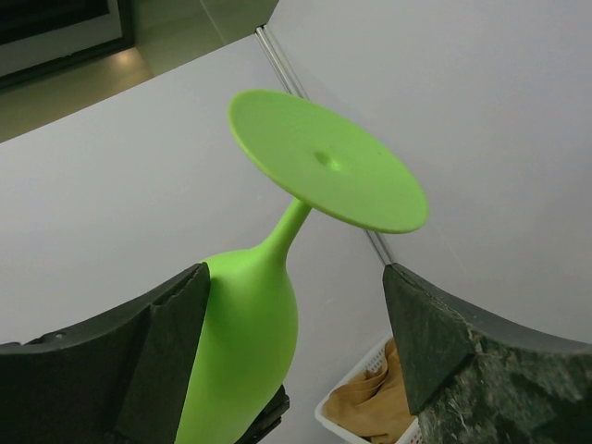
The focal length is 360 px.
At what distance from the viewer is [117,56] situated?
2.048 meters

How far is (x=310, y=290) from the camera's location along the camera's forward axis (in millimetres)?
877

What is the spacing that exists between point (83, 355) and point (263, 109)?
89mm

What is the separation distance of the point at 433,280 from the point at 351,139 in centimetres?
79.2

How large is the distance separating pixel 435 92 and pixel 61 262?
746 mm

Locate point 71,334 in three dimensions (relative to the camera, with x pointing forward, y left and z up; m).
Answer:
(0.077, 0.049, -0.023)

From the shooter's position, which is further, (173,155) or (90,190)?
(173,155)

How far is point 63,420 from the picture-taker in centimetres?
6.2

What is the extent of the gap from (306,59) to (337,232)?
1.352 feet

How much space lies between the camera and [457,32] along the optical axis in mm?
502

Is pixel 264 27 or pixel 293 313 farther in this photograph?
pixel 264 27

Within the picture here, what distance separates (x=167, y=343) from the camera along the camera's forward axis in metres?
0.102

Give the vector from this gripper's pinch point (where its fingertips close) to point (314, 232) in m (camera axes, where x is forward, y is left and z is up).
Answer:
(0.742, -0.037, 0.003)

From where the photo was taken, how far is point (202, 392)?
0.154 m

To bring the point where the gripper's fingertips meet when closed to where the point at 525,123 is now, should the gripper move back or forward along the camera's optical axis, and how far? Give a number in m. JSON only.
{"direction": "forward", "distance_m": 0.337}

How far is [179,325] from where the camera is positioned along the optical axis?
11.2cm

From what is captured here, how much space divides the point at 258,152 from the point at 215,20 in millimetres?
1715

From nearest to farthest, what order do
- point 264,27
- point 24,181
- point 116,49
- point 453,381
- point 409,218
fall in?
1. point 453,381
2. point 409,218
3. point 24,181
4. point 264,27
5. point 116,49

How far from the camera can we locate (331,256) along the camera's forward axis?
90.3 centimetres

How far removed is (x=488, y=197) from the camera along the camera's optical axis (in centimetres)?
59.9

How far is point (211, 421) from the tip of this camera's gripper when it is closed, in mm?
80

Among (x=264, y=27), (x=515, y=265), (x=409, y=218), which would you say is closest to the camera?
(x=409, y=218)

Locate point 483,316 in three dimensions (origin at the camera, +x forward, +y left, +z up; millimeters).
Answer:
(89, -46, -23)

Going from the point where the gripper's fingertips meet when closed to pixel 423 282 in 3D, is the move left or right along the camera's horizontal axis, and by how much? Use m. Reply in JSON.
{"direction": "right", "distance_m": 0.041}

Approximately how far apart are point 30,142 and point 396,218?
81.7cm

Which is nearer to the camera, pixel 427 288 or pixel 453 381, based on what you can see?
pixel 453 381

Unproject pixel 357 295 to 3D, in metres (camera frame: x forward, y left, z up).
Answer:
(0.922, -0.148, -0.176)
